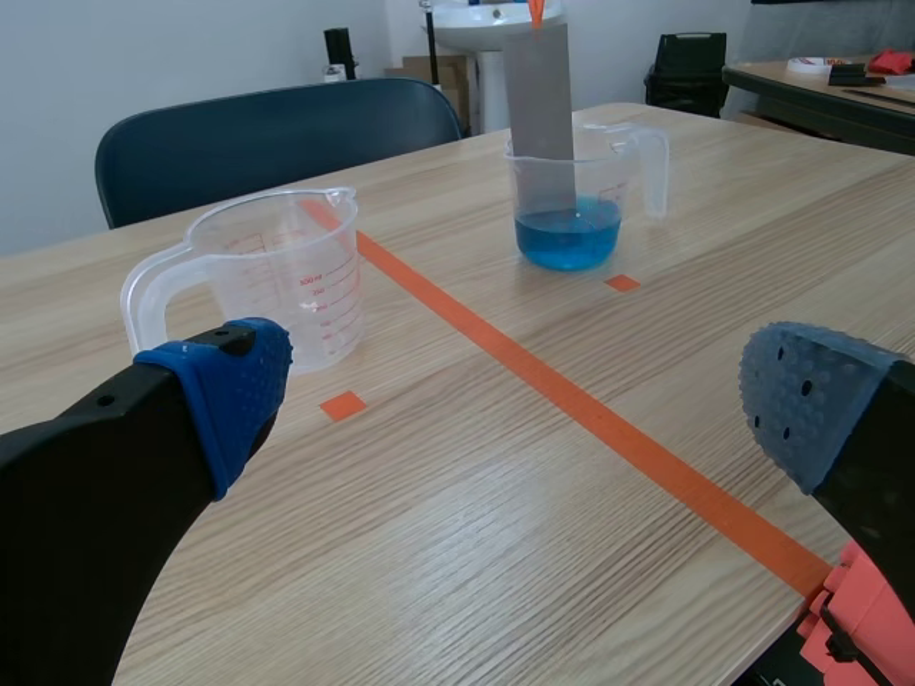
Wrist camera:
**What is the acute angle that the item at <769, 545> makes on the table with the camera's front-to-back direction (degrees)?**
~31 deg

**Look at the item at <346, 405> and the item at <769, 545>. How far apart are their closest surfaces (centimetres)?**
~8.3 cm

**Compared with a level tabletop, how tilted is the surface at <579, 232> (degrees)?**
~86 deg

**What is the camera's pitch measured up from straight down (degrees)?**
~56 deg

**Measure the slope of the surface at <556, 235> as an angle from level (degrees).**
~85 deg

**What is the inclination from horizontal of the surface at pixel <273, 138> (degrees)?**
~60 deg

